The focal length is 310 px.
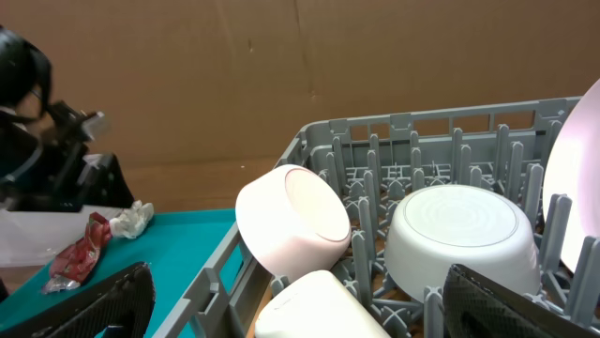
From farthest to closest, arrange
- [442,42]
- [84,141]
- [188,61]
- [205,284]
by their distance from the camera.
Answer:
1. [188,61]
2. [442,42]
3. [84,141]
4. [205,284]

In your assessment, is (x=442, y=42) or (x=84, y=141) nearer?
(x=84, y=141)

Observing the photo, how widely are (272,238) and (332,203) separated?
8.6cm

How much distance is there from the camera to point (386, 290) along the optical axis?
0.929 feet

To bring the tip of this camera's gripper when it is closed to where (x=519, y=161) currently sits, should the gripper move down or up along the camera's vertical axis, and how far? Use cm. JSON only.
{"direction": "up", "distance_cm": 4.3}

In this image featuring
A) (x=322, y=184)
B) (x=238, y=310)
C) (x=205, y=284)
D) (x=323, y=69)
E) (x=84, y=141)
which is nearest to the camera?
(x=205, y=284)

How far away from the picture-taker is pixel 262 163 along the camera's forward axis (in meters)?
0.651

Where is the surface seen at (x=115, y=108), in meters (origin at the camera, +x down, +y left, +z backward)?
(-0.142, 0.435, -0.724)

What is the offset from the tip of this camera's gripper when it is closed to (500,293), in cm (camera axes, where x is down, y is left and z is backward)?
(-0.5, -4.9, 2.3)

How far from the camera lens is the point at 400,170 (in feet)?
1.518

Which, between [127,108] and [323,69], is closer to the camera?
[323,69]

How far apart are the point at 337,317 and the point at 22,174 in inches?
13.63

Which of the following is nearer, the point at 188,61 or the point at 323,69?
the point at 323,69

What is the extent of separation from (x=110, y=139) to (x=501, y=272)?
2.785ft

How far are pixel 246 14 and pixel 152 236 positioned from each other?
0.416 meters

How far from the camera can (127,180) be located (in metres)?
0.719

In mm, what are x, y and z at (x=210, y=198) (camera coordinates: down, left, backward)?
(56, 158, -553)

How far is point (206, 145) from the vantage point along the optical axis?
707mm

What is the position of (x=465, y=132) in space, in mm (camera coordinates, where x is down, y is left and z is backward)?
(-52, -250, -450)

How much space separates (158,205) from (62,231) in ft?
0.488

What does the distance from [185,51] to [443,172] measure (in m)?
0.532

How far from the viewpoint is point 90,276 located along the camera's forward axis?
40.9cm

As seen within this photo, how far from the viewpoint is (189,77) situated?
63.8cm

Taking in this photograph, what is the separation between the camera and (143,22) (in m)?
0.608

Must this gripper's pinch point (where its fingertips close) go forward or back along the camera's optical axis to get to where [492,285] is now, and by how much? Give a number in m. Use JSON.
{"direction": "back", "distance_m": 0.019}

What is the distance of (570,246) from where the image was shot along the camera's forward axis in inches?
9.80

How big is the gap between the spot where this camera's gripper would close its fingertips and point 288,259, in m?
0.145
